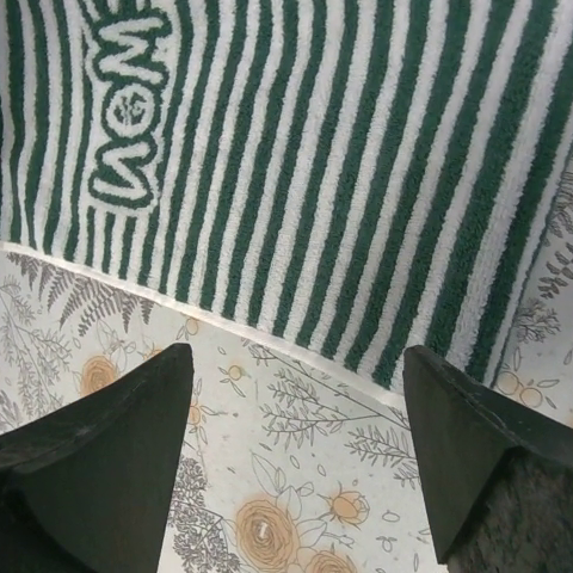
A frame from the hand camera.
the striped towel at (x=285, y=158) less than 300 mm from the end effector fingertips Yep.
